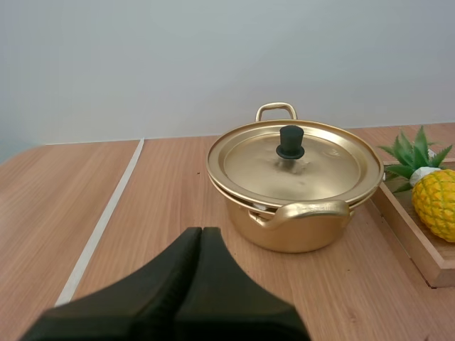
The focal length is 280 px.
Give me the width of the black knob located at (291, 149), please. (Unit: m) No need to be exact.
That'd be about 0.02 m.
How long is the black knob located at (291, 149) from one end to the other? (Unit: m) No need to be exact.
About 0.03 m, I think.
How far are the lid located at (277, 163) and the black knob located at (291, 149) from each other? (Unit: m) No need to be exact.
Approximately 0.02 m.
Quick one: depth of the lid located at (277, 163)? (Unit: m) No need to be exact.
The camera is 0.27 m from the lid located at (277, 163).
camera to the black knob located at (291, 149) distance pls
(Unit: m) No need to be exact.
Somewhere near 0.27 m.
